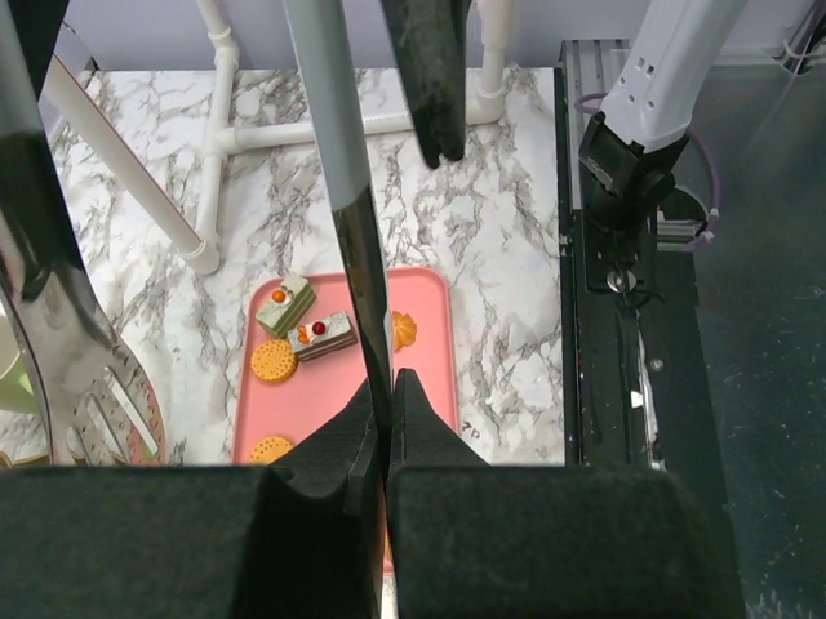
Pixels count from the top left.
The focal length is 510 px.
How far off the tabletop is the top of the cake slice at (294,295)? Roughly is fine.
2 in
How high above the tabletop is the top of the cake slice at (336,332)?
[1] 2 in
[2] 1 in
[1]
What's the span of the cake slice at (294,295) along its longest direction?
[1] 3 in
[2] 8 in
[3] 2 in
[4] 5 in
[1]
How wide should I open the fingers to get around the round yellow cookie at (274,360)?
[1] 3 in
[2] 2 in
[2]
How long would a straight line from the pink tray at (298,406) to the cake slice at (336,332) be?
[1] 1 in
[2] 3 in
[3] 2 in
[2]
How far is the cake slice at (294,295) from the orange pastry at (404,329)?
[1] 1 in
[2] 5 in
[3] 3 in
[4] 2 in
[2]
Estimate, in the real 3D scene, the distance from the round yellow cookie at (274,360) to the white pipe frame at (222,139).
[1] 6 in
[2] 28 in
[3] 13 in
[3]
